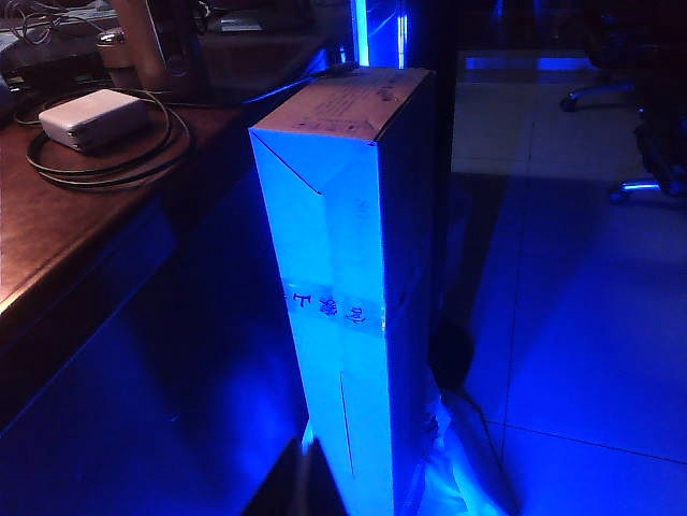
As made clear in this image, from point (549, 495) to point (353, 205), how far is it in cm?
81.5

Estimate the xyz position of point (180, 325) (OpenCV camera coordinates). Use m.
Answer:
(-0.191, 0.078, 0.555)

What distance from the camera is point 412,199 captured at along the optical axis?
18.75 inches

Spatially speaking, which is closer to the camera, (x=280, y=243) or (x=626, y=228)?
(x=280, y=243)

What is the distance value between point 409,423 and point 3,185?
0.549m

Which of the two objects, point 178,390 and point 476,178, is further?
point 476,178

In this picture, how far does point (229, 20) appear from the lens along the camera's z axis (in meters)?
0.843

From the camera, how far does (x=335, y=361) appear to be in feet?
1.770

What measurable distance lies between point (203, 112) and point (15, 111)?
0.245 meters

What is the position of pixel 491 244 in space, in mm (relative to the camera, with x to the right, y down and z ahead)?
(459, -38, 1584)

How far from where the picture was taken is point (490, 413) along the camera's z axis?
3.559 feet

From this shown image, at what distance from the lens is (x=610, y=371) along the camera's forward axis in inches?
45.33

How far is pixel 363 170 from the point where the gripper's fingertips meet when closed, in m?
0.302

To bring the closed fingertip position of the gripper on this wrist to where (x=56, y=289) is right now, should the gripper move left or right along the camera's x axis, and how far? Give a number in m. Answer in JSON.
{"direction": "left", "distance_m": 0.183}

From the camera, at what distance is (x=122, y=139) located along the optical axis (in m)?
0.487

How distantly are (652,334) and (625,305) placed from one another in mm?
110

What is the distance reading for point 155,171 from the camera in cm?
42.2

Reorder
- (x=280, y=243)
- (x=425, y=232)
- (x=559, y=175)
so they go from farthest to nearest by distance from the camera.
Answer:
(x=559, y=175), (x=425, y=232), (x=280, y=243)

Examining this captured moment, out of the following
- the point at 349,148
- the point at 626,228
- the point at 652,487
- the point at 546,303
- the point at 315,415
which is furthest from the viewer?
the point at 626,228

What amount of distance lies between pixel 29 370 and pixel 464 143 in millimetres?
2107

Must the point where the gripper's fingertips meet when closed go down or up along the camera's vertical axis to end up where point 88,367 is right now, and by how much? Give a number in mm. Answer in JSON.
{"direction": "down", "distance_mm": 60}

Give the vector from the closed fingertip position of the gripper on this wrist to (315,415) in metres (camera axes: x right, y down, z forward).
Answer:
(-0.035, 0.165, 0.526)

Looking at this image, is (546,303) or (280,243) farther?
(546,303)

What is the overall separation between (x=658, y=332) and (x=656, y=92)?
0.699 metres

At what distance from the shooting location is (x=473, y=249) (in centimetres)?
157.0

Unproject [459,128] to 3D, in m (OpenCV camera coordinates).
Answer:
(0.526, -0.609, 2.332)

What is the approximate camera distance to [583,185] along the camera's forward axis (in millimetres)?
1818
